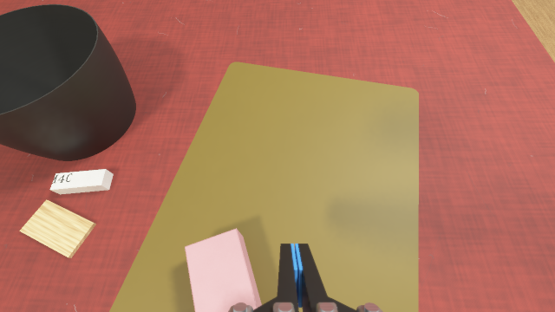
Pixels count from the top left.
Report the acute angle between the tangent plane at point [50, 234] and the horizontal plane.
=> 0°.
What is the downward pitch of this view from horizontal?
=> 61°.
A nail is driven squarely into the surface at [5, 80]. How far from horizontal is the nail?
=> 9°.
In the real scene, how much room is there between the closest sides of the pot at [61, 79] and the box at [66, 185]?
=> 0.017 m.
